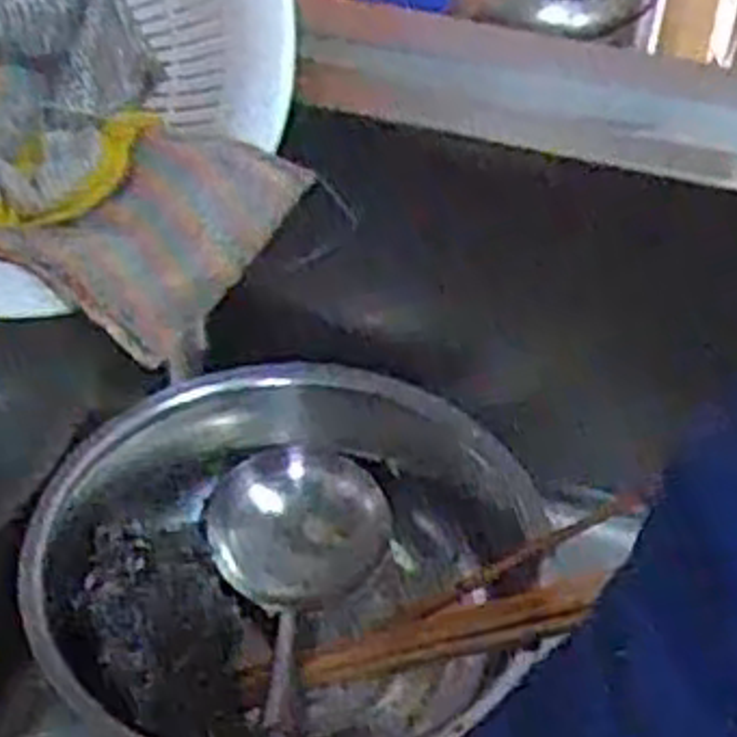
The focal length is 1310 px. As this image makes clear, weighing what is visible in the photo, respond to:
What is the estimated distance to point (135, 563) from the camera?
61.0 cm

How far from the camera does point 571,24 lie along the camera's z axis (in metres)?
1.079

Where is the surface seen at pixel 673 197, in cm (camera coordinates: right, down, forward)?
(13.6, -7.6, 58.8)

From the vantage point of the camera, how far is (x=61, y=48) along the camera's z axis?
517 millimetres

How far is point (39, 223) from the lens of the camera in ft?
1.612

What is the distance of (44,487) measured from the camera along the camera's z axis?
608mm

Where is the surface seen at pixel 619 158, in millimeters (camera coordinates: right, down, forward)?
(107, -89, 562)

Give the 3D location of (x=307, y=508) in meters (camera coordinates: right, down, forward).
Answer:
(-0.031, 0.072, 0.669)

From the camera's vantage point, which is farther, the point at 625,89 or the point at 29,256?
the point at 625,89

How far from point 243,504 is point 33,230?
22.4 centimetres

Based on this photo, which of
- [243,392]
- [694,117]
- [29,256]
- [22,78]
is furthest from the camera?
[243,392]

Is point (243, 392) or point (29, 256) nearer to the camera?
point (29, 256)

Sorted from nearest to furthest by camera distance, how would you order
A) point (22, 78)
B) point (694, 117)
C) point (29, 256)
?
point (29, 256), point (22, 78), point (694, 117)

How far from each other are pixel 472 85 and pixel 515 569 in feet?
0.706

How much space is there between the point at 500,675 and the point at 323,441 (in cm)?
17.4

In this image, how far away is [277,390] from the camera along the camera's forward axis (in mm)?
664

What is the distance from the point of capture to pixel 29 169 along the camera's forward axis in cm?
50.2

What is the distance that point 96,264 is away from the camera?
45.7cm

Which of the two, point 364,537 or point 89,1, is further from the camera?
point 364,537

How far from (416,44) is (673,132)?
12.3 centimetres

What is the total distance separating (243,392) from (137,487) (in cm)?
7.2

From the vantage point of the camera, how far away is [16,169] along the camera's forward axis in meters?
0.492
